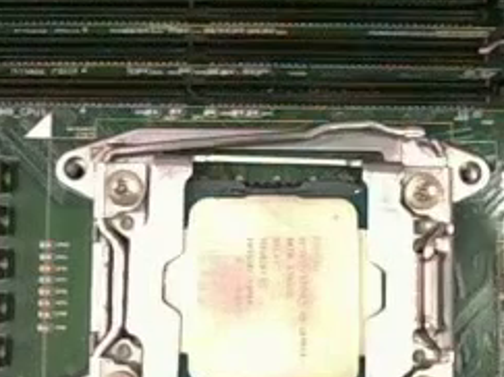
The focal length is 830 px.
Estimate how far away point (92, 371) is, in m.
0.189
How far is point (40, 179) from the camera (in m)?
0.197
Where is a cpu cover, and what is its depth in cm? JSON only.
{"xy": [133, 299], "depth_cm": 18.9}
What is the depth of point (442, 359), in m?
0.187
